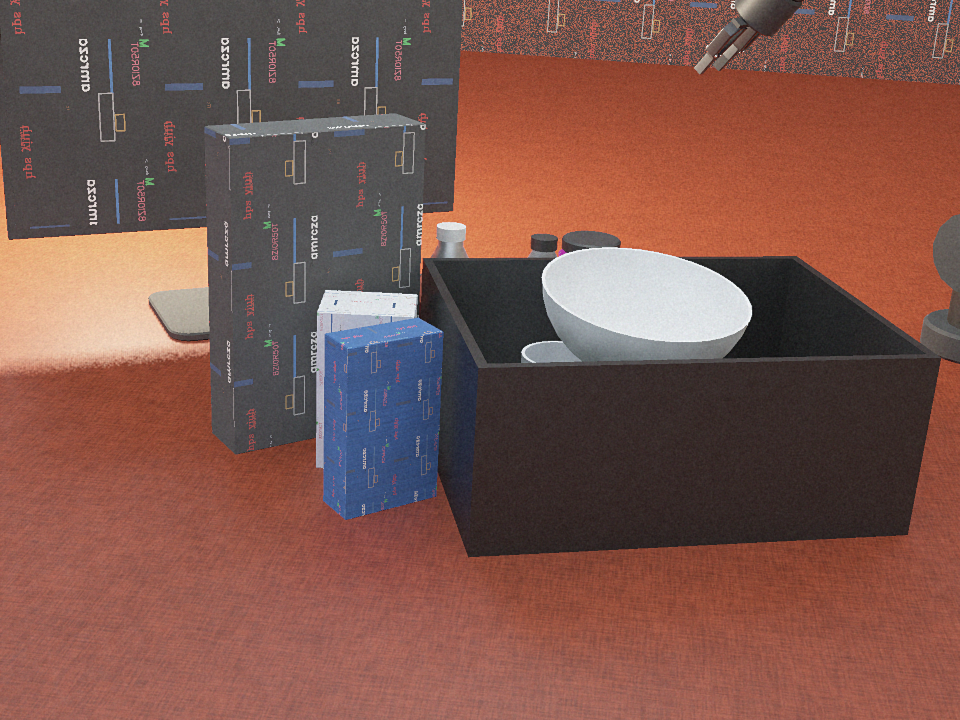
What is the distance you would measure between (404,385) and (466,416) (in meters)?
0.07

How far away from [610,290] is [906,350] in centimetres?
29.3

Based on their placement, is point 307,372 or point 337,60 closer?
point 307,372

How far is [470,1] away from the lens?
3923 mm

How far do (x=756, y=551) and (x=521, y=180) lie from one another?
4.495 feet

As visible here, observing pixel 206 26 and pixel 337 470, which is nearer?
pixel 337 470

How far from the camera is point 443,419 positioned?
47.22 inches

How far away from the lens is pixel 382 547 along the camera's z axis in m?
1.10

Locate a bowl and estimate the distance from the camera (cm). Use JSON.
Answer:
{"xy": [642, 306], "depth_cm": 129.7}

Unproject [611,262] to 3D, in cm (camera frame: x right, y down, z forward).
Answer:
(13.0, -9.7, 129.3)

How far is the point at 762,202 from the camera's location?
2327 mm

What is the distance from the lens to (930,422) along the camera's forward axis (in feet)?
4.64

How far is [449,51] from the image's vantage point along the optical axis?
1.62m

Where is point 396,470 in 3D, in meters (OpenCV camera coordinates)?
(-0.074, 0.098, 1.153)

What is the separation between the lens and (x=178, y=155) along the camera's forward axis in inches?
60.18

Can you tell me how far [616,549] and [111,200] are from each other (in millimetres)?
759

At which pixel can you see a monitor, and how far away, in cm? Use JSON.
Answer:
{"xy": [184, 70], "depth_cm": 149.7}

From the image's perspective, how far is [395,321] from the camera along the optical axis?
1.15 metres

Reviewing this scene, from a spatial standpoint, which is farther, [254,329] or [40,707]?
[254,329]
